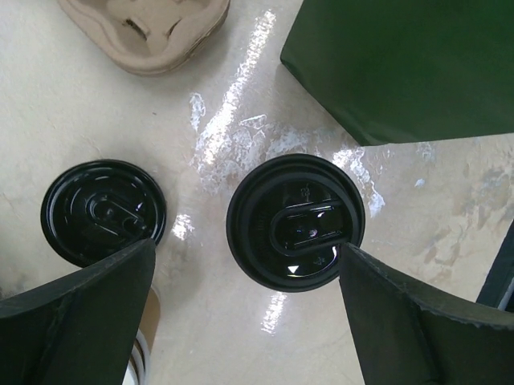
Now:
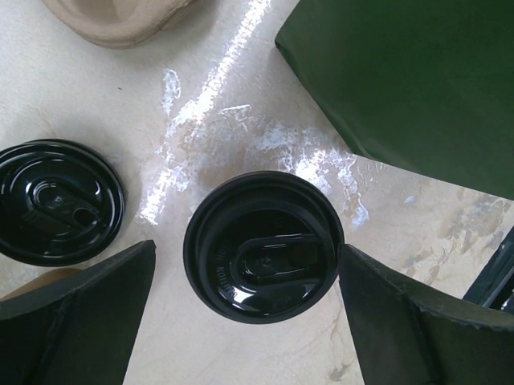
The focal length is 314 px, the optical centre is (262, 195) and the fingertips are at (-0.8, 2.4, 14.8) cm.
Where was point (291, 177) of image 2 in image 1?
[310, 157]
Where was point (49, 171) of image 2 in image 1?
[100, 187]
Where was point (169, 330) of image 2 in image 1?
[212, 330]
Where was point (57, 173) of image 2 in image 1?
[107, 189]
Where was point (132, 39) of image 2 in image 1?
[167, 66]
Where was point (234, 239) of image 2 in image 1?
[269, 210]
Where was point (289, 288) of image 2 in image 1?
[322, 250]
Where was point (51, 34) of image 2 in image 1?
[98, 76]
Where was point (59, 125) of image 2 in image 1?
[106, 150]
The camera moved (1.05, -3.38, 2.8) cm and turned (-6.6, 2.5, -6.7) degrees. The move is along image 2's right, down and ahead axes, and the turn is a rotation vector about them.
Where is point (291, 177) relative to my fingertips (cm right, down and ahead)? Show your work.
Match in image 1: (310, 157)
Lens distortion: small
With the camera's turn undone = (310, 157) rotated by (6.6, -2.5, 6.7) degrees = (303, 125)
Parallax in y = 125 − 177 = -52 px
Pixels from centre = 125 − 195 = -70 px
Depth = (focal length × move down − pixels from centre × move ahead) / parallax = (314 × (-3.38) − (-70) × 2.8) / (-52) = (-1061.32 − (-196)) / (-52) = -865.32 / (-52) = 16.6 cm
Right of the camera = (x − centre x) × depth / focal length = (291 − 262) × 16.6 / 314 = 1.5 cm
Down from the camera = (y − centre y) × depth / focal length = (177 − 195) × 16.6 / 314 = -1.0 cm
From the fingertips = (right, down, depth) − fingertips = (1.5, -1.0, 16.6) − (-0.8, 2.4, 14.8) = (2.3, -3.4, 1.8) cm
Between the fingers? no
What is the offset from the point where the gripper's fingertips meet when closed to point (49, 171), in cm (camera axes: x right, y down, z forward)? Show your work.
Match in image 1: (100, 187)
Lens distortion: small
With the camera's turn undone = (100, 187) rotated by (6.6, -2.5, 6.7) degrees = (84, 129)
Parallax in y = 129 − 171 = -42 px
Pixels from centre = 129 − 195 = -66 px
Depth = (focal length × move down − pixels from centre × move ahead) / parallax = (314 × (-3.38) − (-66) × 2.8) / (-42) = (-1061.32 − (-184.8)) / (-42) = -876.52 / (-42) = 20.9 cm
Right of the camera ≈ -14.4 cm
Down from the camera ≈ -1.6 cm
From the fingertips = (right, down, depth) − fingertips = (-14.4, -1.6, 20.9) − (-0.8, 2.4, 14.8) = (-13.6, -4.0, 6.1) cm
Between the fingers? no
